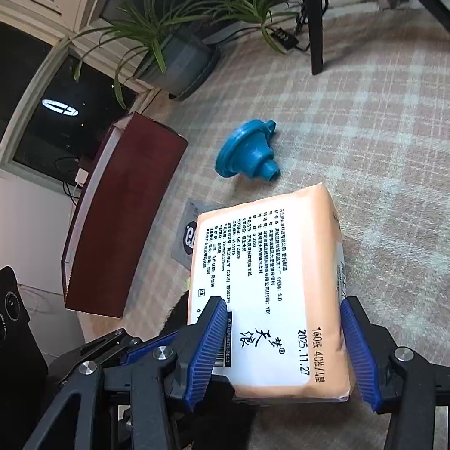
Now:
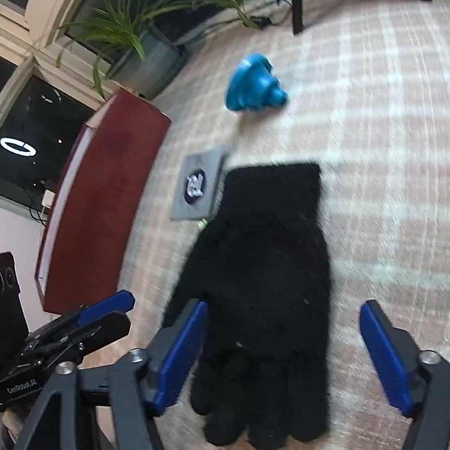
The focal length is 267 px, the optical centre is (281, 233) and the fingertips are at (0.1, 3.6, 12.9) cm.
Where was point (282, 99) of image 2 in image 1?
[272, 175]
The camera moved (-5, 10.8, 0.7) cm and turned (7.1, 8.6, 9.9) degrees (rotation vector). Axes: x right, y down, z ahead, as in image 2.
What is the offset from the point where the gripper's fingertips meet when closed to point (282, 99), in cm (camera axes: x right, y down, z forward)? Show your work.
In image 1: (272, 175)
Lens distortion: too large to triangulate
Depth by eye ~ 22.7 cm
Right of the camera ~ 0.0 cm
Down from the camera ~ -12.5 cm
From the fingertips = (right, down, depth) - fingertips = (0.0, -12.5, 22.7) - (0.1, 3.6, 12.9) = (-0.1, -16.1, 9.8) cm
If I closed now, would that point be between the fingertips? no
